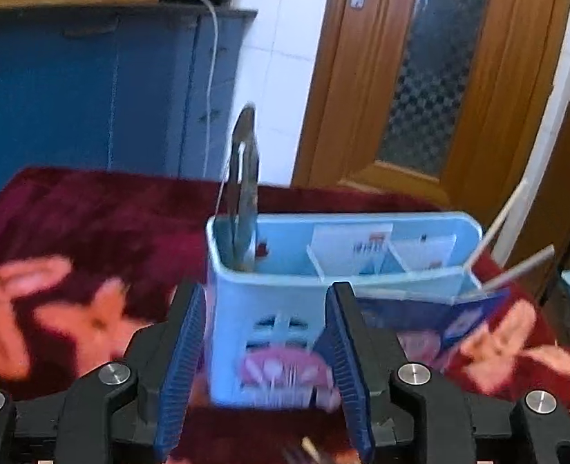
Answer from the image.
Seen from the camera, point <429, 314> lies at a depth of 21.9cm.
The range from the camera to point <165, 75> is 104.3cm.
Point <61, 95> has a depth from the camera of 69.4cm.
